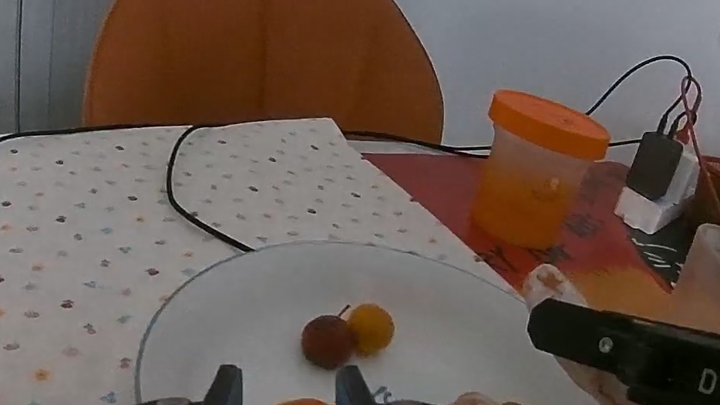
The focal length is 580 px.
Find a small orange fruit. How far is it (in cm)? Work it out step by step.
Position in the image: (370, 329)
Opposite edges: (364, 304), (379, 352)
Size in pixels = √((379 − 364)² + (352 − 304)²) = 50 px
Physical size ≈ 2.5 cm
Depth = focal length × physical size ÷ size in pixels = 580 × 2.5 ÷ 50 = 29.0 cm
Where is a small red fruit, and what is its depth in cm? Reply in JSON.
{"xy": [324, 342], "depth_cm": 26.8}
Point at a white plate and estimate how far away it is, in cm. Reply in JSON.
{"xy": [450, 299], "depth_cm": 30.1}
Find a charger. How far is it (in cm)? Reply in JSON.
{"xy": [656, 176], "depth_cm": 52.4}
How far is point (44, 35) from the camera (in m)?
1.439
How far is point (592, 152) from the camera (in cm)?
39.6
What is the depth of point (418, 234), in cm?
41.8
